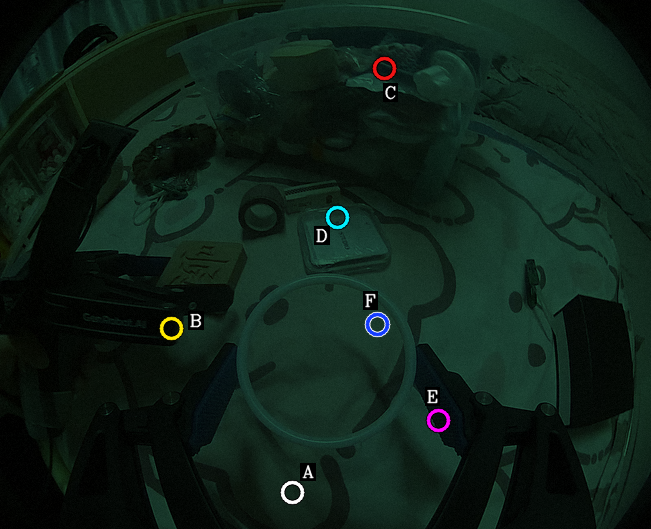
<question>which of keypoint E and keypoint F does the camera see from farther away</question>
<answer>Keypoint F.</answer>
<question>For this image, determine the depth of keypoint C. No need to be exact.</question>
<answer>Its depth is about 16 centimeters.</answer>
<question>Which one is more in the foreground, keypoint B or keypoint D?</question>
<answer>I'd say keypoint B.</answer>
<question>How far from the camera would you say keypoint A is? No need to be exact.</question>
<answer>Depth: 12 centimeters.</answer>
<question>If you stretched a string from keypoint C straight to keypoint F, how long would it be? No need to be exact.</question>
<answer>About 23 centimeters.</answer>
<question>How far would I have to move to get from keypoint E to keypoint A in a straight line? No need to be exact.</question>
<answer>approx 11 centimeters</answer>
